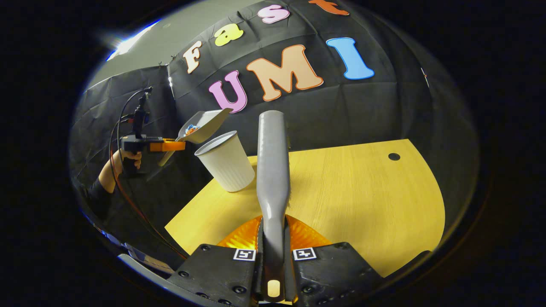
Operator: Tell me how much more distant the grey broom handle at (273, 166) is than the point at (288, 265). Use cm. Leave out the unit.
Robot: 6.4
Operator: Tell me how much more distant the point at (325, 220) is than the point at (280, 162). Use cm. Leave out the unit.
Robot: 21.3
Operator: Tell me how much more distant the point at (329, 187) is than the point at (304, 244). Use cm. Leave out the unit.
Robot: 36.9
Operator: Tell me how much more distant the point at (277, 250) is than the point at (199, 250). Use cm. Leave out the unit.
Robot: 2.8
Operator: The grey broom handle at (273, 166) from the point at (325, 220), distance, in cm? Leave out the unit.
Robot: 31.3
